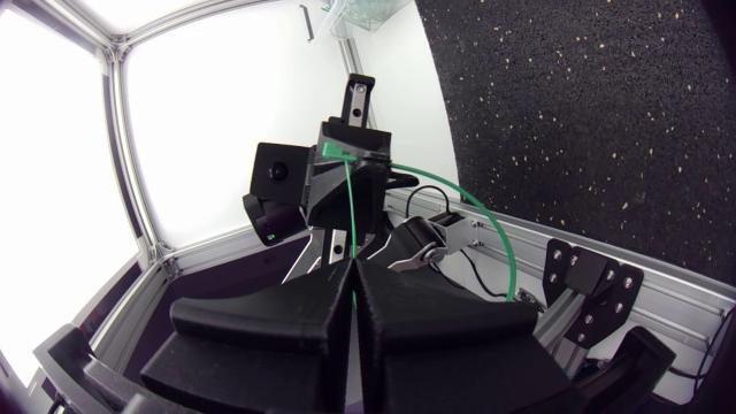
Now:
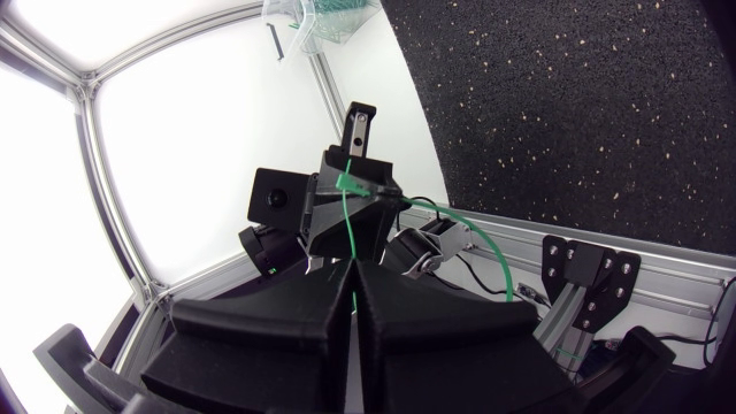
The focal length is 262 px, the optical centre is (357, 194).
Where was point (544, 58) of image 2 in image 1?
[564, 58]
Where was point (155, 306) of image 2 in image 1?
[159, 267]
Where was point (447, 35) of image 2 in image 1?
[473, 29]
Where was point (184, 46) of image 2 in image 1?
[217, 20]
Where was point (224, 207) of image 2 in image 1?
[240, 178]
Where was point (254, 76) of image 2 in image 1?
[284, 55]
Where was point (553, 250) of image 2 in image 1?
[557, 254]
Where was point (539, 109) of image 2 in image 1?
[556, 110]
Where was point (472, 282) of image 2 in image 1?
[474, 282]
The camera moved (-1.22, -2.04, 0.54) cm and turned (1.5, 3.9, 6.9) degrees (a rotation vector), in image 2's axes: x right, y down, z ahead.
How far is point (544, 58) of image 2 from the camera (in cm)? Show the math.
In image 1: (564, 58)
Lens distortion: too large to triangulate
Depth ≈ 21.8 cm
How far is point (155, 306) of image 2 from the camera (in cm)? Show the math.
In image 1: (159, 267)
Lens distortion: too large to triangulate
Depth ≈ 52.0 cm
